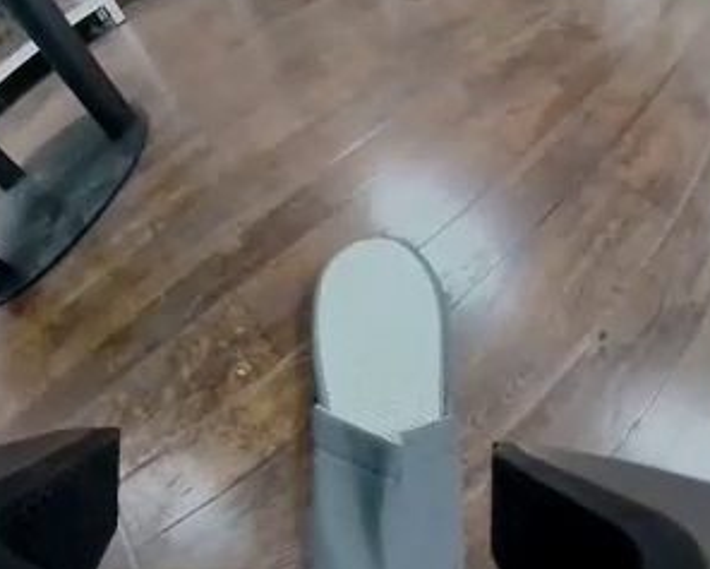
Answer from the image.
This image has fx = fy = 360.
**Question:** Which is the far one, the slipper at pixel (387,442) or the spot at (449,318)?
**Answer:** It's the spot at (449,318).

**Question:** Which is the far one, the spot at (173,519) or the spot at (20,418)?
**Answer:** It's the spot at (20,418).

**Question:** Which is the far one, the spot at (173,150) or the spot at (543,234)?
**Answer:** It's the spot at (173,150).

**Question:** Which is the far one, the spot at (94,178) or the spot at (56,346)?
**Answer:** It's the spot at (94,178).

